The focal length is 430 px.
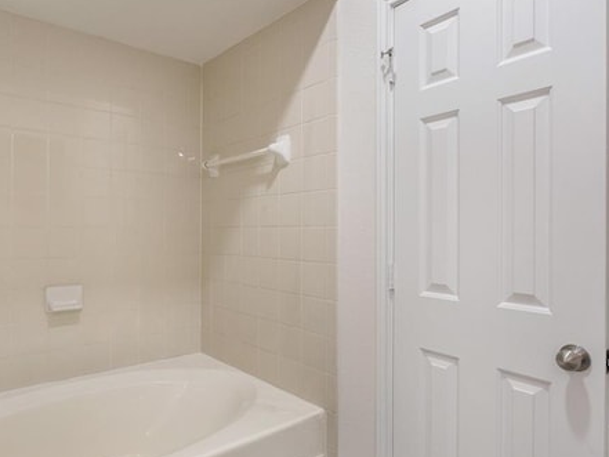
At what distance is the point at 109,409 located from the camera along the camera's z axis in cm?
185

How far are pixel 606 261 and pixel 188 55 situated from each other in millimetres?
2111

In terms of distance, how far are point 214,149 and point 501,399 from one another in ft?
5.85

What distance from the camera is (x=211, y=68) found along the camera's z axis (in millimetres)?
2393

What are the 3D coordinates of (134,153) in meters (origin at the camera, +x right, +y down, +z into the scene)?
(-0.90, -0.39, 2.18)

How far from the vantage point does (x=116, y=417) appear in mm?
1861

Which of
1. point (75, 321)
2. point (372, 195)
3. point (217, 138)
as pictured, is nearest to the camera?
point (372, 195)

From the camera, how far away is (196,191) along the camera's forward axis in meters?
2.44

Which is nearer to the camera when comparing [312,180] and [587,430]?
[587,430]

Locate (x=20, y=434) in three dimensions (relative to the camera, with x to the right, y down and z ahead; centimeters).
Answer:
(-114, 83, 159)

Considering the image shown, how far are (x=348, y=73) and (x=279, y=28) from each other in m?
0.51

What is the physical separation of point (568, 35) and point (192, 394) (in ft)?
6.39

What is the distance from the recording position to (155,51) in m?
2.26

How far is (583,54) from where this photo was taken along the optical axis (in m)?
1.14

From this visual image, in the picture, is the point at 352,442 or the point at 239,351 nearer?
the point at 352,442

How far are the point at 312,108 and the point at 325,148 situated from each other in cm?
19

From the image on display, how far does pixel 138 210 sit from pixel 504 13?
177 cm

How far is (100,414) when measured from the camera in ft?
5.97

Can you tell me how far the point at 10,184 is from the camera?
5.83 ft

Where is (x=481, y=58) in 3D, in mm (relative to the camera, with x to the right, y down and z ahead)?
(508, -494, 1322)

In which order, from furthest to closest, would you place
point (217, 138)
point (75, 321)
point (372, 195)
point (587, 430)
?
1. point (217, 138)
2. point (75, 321)
3. point (372, 195)
4. point (587, 430)

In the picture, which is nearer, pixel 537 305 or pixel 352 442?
pixel 537 305

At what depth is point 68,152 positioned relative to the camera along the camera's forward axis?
6.37 ft
